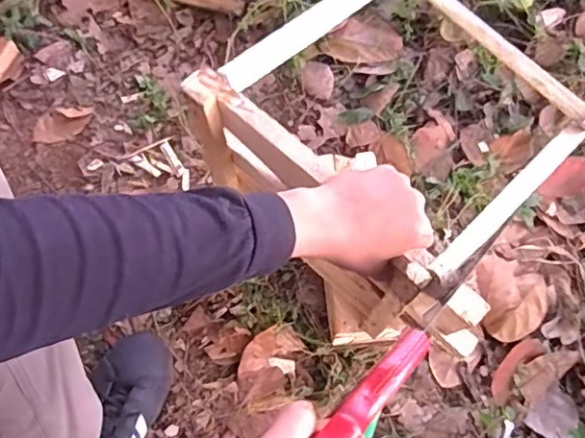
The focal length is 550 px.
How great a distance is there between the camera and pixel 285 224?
402 mm

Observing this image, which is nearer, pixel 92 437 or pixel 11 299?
pixel 11 299

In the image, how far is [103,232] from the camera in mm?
330

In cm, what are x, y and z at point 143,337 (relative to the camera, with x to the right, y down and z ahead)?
(-18.9, 15.3, 69.8)

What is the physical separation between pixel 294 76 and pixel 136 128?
257mm

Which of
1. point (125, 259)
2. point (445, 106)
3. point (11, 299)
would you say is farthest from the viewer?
point (445, 106)

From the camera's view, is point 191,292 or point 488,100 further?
point 488,100

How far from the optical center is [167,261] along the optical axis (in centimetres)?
35.5

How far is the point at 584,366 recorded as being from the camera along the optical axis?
2.356 feet

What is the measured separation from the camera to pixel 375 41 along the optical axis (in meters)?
0.88

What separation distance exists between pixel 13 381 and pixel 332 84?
2.026ft

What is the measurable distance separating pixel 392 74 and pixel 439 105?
8.7cm

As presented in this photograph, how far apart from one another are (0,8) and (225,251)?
765 millimetres

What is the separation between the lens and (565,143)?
50.9 centimetres

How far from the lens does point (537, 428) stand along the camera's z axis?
686 mm

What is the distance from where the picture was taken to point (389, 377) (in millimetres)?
338

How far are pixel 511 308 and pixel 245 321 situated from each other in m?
0.36

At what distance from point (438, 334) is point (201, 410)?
0.33 meters

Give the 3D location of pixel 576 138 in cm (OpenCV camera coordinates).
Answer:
(26.7, -7.4, 52.0)

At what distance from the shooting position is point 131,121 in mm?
873

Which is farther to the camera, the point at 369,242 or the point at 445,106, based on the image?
the point at 445,106

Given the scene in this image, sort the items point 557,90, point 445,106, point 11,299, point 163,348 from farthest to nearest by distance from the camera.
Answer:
point 445,106, point 163,348, point 557,90, point 11,299

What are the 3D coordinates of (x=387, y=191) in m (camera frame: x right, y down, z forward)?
(0.075, -0.021, 0.435)
